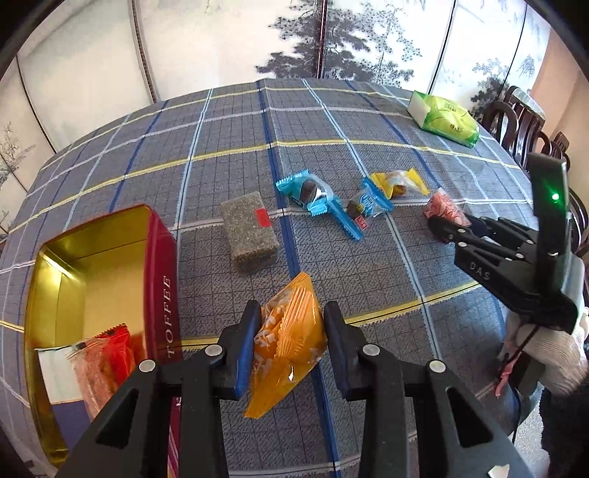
From the viewpoint of this photo, the grainy brown block at 250,232 is 16.8 centimeters away.
In this image, the depth of the checked tablecloth at 221,147 is roughly 26.3 centimeters.
The offset in depth of the point at 367,67 relative to the point at 222,394 is 44.4 centimeters.
Relative to the camera, the open red toffee tin at 162,279 sits at a depth of 14.3 centimeters.
From the grainy brown block at 250,232 to the orange snack bag at 287,340 it is 9.6 centimeters.
